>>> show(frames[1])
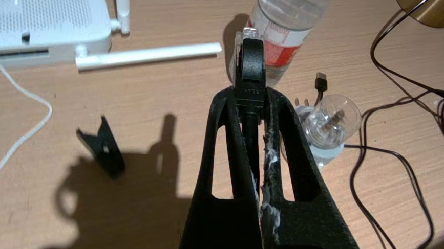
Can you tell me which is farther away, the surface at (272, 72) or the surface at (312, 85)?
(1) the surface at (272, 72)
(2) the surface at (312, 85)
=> 2
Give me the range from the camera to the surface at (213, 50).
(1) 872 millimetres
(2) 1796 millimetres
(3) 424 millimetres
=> 3
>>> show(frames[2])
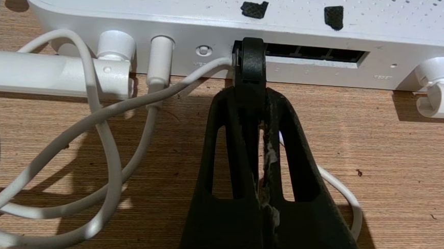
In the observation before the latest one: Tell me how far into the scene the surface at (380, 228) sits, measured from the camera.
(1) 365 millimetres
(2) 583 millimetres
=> 1
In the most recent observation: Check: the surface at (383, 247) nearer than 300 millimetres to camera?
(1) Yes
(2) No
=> 1
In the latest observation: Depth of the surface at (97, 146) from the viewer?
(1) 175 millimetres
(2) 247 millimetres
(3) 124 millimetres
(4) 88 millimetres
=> 3
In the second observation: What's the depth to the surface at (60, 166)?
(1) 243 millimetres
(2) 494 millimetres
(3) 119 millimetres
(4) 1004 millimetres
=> 3
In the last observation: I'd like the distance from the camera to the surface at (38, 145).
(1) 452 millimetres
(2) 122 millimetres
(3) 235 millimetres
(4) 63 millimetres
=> 2
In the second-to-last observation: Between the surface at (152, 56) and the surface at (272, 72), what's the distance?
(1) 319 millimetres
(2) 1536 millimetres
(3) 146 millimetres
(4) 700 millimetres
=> 3
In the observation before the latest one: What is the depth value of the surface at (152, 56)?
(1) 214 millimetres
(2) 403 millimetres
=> 2
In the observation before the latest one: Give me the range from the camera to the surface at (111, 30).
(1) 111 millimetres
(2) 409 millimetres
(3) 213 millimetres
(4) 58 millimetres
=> 2
